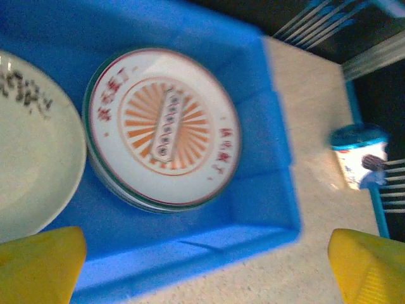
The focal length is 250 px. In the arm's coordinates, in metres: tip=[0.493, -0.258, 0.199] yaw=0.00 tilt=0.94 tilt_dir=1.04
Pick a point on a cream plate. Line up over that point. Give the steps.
Cream plate: at (31, 164)
Where the gripper would land: (100, 232)
Error right in the picture ≈ -0.065 m
Error up in the picture ≈ 0.052 m
Picture right, in the arm's axes = (cos(yaw), sin(yaw)) = (cos(0.00), sin(0.00)) = (1.000, 0.000)
Picture up, in the arm's axes = (-sin(yaw), cos(yaw)) = (0.000, 1.000)
Move = error right × picture right + error up × picture up = -0.065 × (1.000, 0.000) + 0.052 × (0.000, 1.000) = (-0.065, 0.052) m
New position = tip + move = (0.493, -0.258) + (-0.065, 0.052) = (0.428, -0.206) m
Distance to move = √((-0.065)² + 0.052²) = 0.083 m
Lined up already (within 0.02 m)? 0.083 ≥ 0.02, so no
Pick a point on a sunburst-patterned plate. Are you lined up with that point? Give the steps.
Sunburst-patterned plate: at (163, 126)
Where the gripper would land: (100, 232)
Error right in the picture ≈ 0.044 m
Error up in the picture ≈ 0.108 m
Picture right, in the arm's axes = (cos(yaw), sin(yaw)) = (cos(0.00), sin(0.00)) = (1.000, 0.000)
Picture up, in the arm's axes = (-sin(yaw), cos(yaw)) = (0.000, 1.000)
Move = error right × picture right + error up × picture up = 0.044 × (1.000, 0.000) + 0.108 × (0.000, 1.000) = (0.044, 0.108) m
New position = tip + move = (0.493, -0.258) + (0.044, 0.108) = (0.537, -0.150) m
Distance to move = √(0.044² + 0.108²) = 0.117 m
Lined up (within 0.02 m)? 0.117 ≥ 0.02, so no
